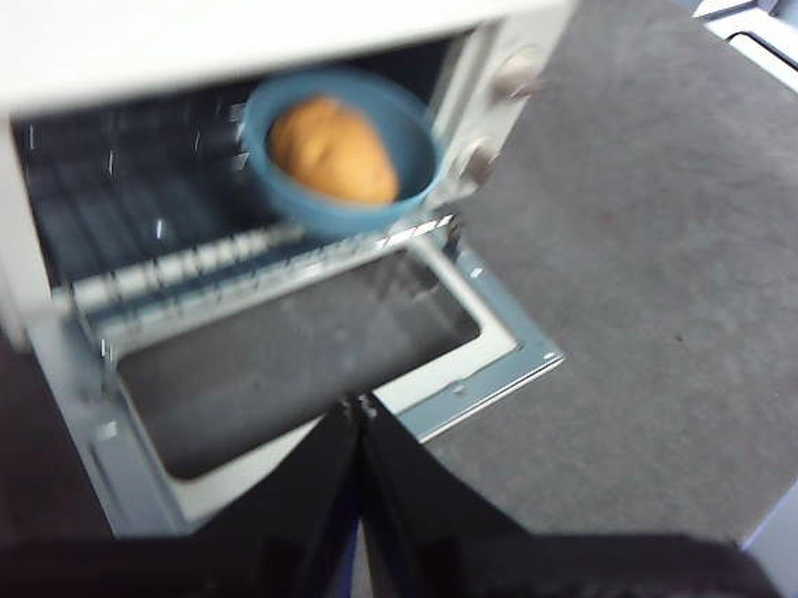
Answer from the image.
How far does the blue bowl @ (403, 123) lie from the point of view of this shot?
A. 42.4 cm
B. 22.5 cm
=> A. 42.4 cm
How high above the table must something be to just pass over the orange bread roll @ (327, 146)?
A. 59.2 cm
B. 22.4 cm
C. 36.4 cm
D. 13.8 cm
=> D. 13.8 cm
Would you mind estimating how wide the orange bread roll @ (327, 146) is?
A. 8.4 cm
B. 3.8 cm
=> A. 8.4 cm
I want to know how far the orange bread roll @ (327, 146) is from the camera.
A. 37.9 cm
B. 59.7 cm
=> A. 37.9 cm
